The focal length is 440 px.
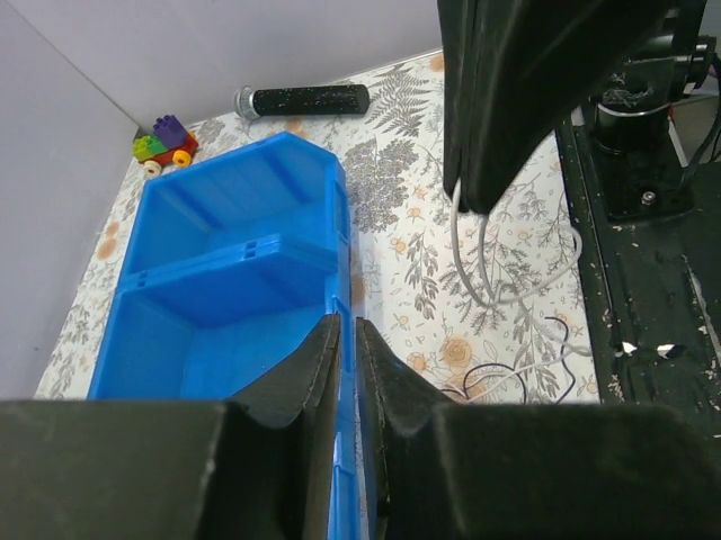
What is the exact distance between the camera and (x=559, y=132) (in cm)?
49.2

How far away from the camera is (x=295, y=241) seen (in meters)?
0.43

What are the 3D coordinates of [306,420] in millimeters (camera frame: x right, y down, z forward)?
(-7, 24, 72)

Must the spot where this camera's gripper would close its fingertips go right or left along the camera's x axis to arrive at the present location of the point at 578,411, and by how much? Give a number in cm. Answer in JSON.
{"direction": "right", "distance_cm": 1.9}

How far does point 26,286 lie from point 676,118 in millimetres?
855

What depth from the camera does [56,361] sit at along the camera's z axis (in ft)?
2.06

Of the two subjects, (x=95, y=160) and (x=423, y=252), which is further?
(x=95, y=160)

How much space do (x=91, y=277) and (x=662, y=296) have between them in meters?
0.75

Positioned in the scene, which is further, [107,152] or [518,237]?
[107,152]

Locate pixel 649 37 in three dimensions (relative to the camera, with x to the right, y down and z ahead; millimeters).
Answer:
(88, -70, 129)

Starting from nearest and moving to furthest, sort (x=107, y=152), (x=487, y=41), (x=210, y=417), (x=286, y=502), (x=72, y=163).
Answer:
1. (x=210, y=417)
2. (x=286, y=502)
3. (x=487, y=41)
4. (x=72, y=163)
5. (x=107, y=152)

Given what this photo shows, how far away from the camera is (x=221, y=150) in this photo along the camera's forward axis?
721 millimetres

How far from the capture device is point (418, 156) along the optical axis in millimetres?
550

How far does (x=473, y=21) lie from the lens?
0.12 meters

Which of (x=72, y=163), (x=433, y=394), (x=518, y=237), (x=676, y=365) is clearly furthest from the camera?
(x=72, y=163)

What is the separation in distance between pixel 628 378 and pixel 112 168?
0.84m

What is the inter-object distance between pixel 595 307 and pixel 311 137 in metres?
0.44

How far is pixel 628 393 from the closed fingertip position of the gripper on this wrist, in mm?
314

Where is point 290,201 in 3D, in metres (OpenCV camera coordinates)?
(-0.080, -0.094, 0.575)

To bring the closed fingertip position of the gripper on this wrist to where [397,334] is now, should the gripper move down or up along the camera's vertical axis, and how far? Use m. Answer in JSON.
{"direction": "down", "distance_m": 0.043}

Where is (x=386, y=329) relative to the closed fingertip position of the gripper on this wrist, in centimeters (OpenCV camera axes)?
(3.8, 3.9, 30.6)

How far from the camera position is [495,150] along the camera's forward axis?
0.412 feet

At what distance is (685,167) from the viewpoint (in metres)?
0.41

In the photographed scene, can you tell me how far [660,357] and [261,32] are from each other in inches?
26.38

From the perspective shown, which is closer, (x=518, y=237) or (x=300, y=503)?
(x=300, y=503)

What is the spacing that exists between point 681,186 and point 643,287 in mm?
105

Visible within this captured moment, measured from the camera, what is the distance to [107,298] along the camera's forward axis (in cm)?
65.3
